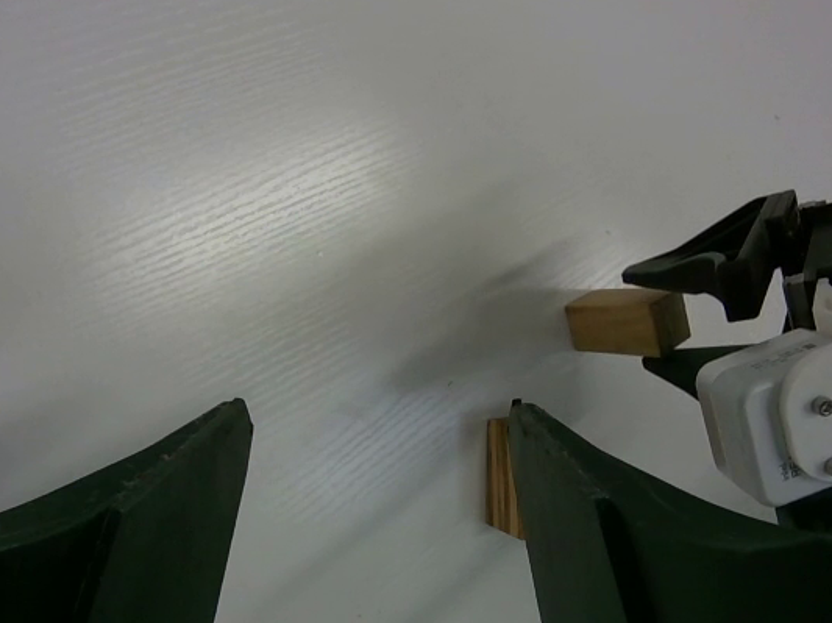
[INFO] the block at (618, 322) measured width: 35 mm
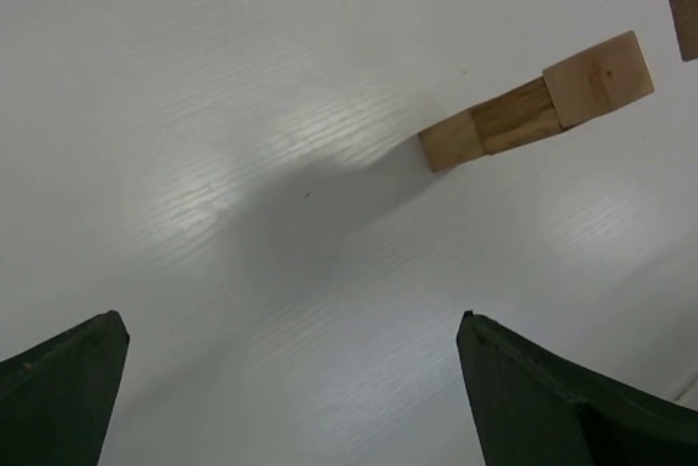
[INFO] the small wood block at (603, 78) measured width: 28 mm
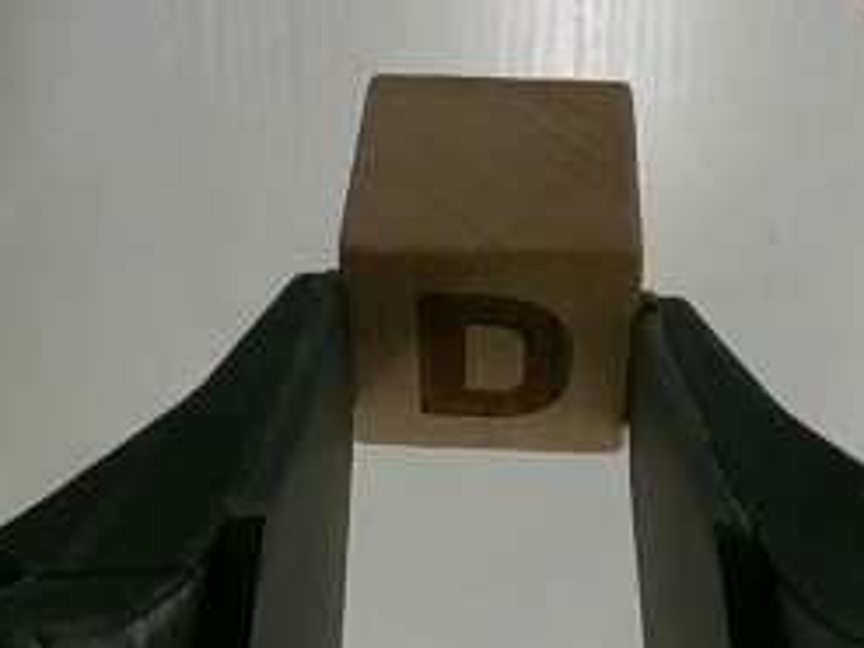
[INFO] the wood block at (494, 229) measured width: 29 mm
